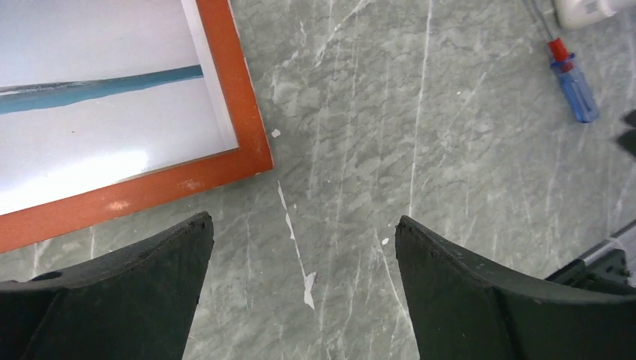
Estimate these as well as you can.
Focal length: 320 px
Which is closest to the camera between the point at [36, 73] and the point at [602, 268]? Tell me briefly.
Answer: The point at [36, 73] is closer to the camera.
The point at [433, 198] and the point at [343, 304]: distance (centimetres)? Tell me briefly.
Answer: roughly 13.7 centimetres
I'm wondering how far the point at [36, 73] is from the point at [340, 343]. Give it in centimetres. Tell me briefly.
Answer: Estimated: 29.8 centimetres.
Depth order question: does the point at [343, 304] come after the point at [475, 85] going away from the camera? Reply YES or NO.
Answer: NO
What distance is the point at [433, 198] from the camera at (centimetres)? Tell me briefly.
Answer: Estimated at 32.6 centimetres.
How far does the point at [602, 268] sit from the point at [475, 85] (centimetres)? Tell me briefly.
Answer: That's roughly 32.9 centimetres.
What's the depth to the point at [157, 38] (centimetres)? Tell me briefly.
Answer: 21.6 centimetres or so.
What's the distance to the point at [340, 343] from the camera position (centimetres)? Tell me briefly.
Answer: 28.9 centimetres or so.
